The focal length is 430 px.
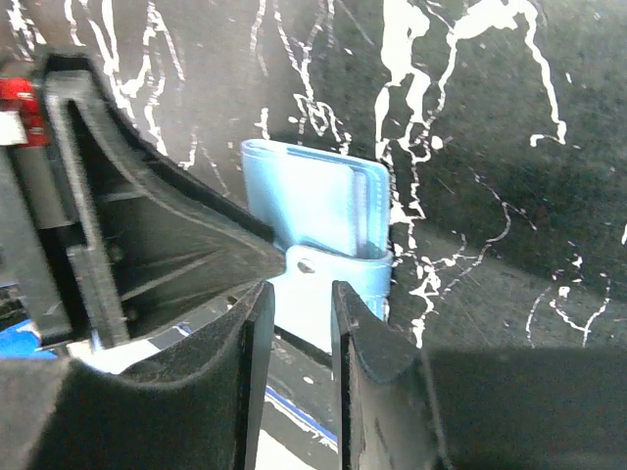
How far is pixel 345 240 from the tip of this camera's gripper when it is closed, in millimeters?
50

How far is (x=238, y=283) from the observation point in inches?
7.76

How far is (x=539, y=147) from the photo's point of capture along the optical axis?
0.141 m

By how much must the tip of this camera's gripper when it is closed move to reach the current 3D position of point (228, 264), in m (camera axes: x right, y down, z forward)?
(-0.033, -0.006, 0.040)

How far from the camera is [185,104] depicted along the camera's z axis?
247 mm

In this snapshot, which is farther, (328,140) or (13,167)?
(328,140)

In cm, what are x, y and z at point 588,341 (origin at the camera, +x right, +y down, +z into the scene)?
(10.4, 4.0, 15.7)

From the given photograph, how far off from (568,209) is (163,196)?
14.1cm

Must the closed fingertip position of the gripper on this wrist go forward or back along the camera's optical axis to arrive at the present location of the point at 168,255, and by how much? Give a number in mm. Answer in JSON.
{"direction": "forward", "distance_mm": 24}

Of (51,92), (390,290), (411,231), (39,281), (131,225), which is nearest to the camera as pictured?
(51,92)

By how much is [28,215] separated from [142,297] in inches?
2.24

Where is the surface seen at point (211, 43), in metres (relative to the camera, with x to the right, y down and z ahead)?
(-0.052, -0.096, 0.215)

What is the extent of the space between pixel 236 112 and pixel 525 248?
0.154 metres

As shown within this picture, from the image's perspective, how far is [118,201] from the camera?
15.2 centimetres

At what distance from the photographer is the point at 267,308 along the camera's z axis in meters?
0.127

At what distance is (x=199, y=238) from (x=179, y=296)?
0.028 metres

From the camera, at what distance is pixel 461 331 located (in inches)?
7.54

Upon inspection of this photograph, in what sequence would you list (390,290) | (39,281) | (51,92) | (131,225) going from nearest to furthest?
(51,92), (39,281), (131,225), (390,290)

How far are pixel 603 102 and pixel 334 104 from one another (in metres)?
0.099

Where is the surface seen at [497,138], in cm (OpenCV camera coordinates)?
(6.5, -3.4, 14.8)

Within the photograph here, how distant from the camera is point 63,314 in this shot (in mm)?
148

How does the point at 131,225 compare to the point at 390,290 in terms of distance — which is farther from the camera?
the point at 390,290

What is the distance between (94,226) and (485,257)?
14.4 cm

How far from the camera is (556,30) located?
12.5 cm

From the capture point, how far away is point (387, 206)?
7.34 inches

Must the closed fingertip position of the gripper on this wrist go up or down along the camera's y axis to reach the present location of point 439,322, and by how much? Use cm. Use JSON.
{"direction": "down", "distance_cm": 2.2}

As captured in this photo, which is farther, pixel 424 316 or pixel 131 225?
pixel 424 316
